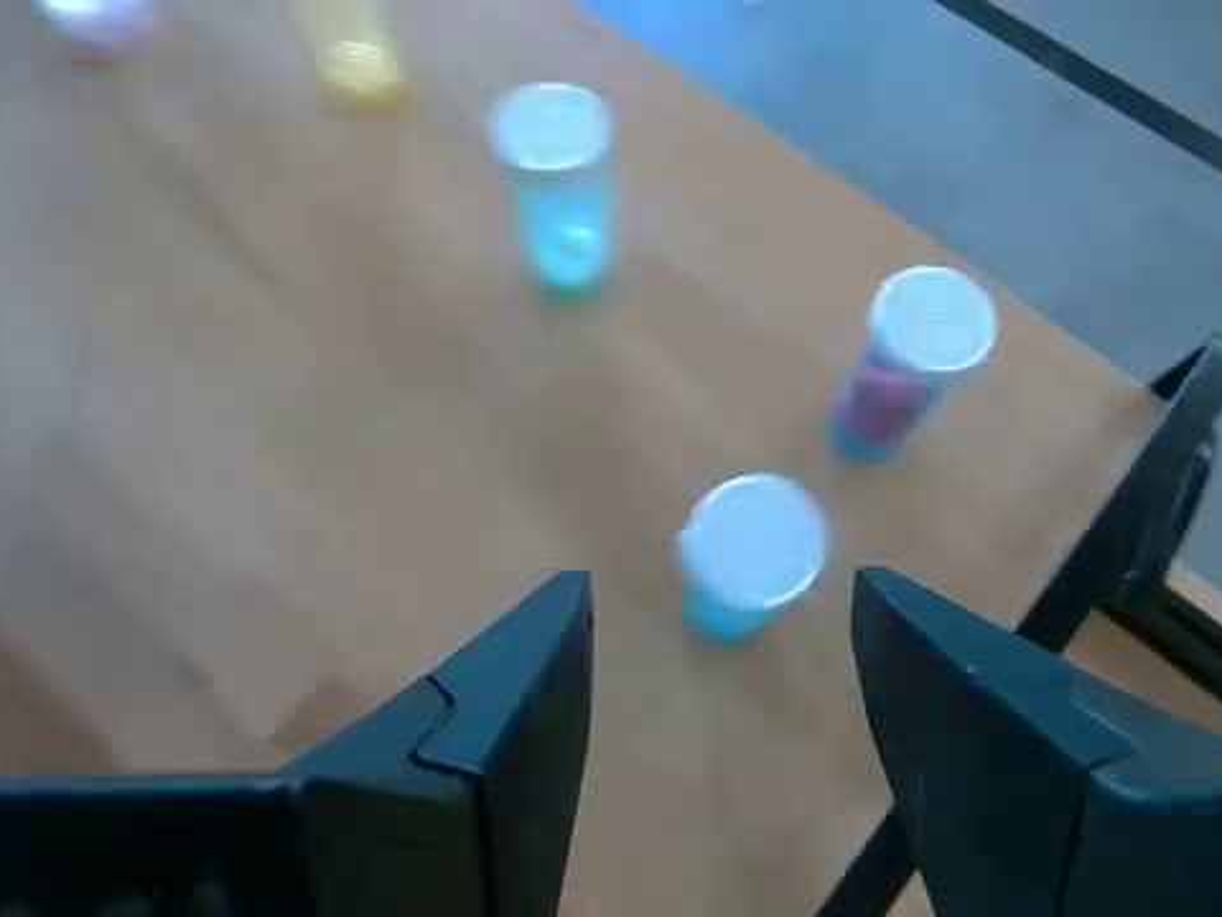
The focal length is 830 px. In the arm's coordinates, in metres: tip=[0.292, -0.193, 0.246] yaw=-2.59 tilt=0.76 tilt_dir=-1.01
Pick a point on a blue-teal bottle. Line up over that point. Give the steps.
Blue-teal bottle: pixel (749, 551)
Where the gripper would land: (700, 698)
Error right in the picture ≈ 0.008 m
Error up in the picture ≈ 0.022 m
Picture right, in the arm's axes = (cos(yaw), sin(yaw)) = (cos(-2.59), sin(-2.59)) = (-0.852, -0.524)
Picture up, in the arm's axes = (-sin(yaw), cos(yaw)) = (0.524, -0.852)
Move = error right · picture right + error up · picture up = 0.008 · (-0.852, -0.524) + 0.022 · (0.524, -0.852) = (0.005, -0.023) m
New position = tip + move = (0.292, -0.193) + (0.005, -0.023) = (0.297, -0.216) m
Distance to move = √(0.005² + (-0.023)²) = 0.024 m
Lined up already (within 0.02 m)? 0.024 ≥ 0.02, so no
